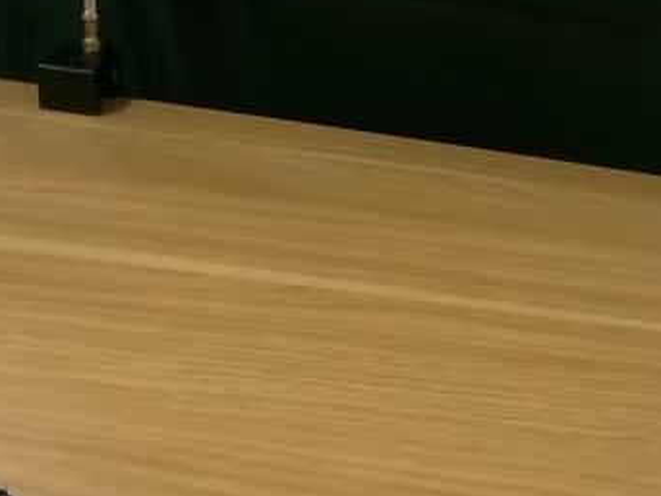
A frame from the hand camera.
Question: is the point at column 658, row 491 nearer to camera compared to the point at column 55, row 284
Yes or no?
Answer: yes

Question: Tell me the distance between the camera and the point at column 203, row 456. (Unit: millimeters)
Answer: About 302 mm.

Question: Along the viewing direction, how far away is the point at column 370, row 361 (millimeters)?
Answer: 364 mm.

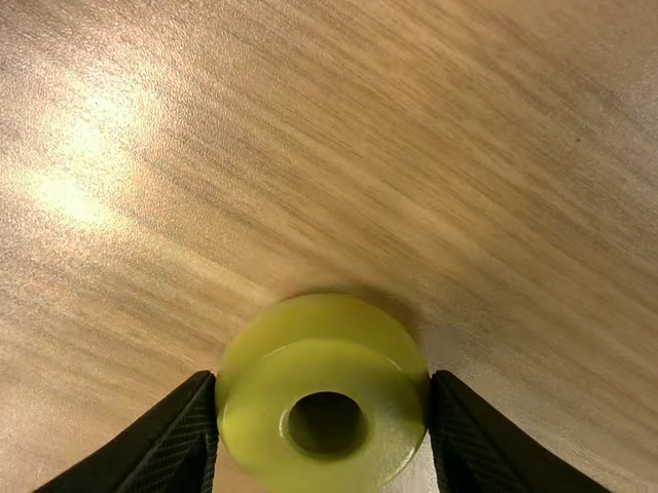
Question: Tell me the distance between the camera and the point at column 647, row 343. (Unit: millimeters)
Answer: About 105 mm.

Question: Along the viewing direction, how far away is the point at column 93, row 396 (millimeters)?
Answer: 107 mm.

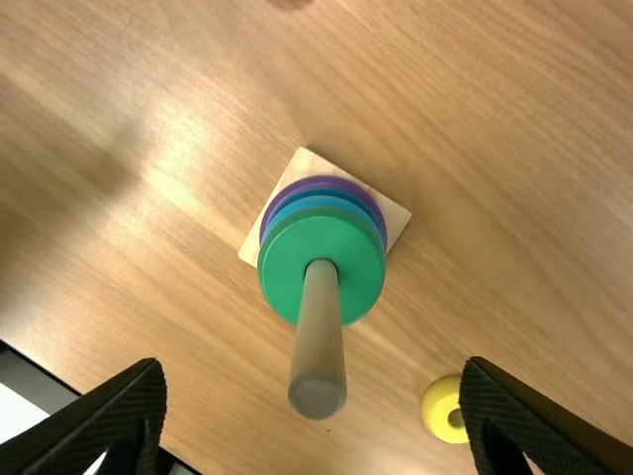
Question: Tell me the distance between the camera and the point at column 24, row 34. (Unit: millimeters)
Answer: About 245 mm.

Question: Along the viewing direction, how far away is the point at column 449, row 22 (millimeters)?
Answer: 236 mm.

